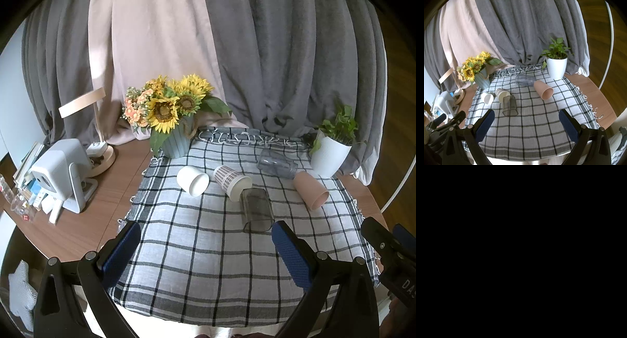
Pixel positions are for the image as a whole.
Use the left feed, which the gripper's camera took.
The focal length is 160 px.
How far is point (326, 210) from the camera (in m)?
0.357
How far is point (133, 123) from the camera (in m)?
0.362
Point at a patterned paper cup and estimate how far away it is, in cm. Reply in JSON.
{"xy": [232, 181], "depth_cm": 36.5}
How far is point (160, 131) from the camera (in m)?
0.383
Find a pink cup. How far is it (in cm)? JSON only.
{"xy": [311, 190], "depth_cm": 34.7}
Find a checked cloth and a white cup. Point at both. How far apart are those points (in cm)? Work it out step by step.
Checked cloth: pixel (198, 260), depth ~ 28.5 cm
White cup: pixel (193, 180), depth ~ 37.2 cm
Difference across the image ~ 15.8 cm
Depth difference = 37.2 - 28.5 = 8.7 cm
Straight-line distance = sqrt(difference across the image**2 + depth difference**2) = sqrt(15.8**2 + 8.7**2) = 18.0 cm
